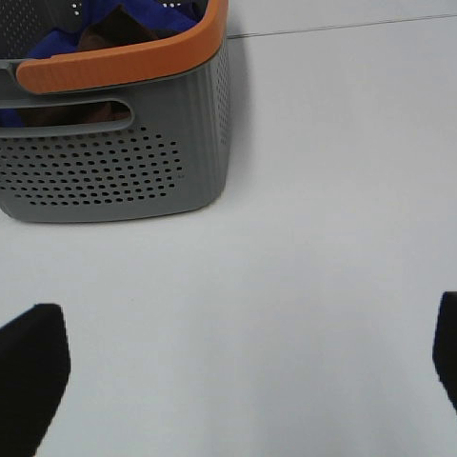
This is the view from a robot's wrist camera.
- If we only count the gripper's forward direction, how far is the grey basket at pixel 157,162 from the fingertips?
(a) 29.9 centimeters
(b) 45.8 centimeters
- (a) 29.9 centimeters
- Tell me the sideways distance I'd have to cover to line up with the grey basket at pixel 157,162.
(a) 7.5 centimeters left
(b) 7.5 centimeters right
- (a) 7.5 centimeters left
